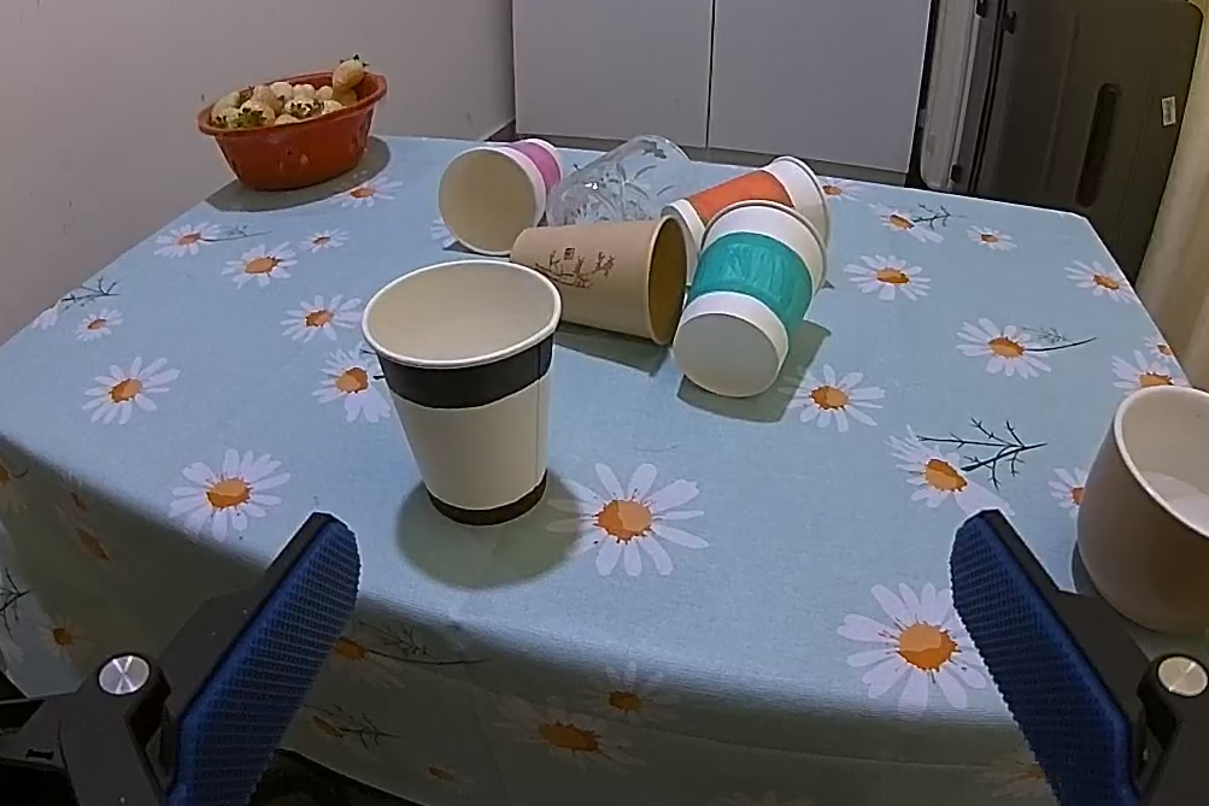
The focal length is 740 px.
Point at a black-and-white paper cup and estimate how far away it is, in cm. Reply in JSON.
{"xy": [461, 336], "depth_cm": 29.3}
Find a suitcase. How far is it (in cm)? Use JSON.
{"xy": [1077, 92], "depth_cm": 106.0}
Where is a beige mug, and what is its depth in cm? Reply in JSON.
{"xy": [1197, 466], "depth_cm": 27.0}
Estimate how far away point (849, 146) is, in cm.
173.5
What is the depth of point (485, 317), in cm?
29.5
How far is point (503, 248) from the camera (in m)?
0.501
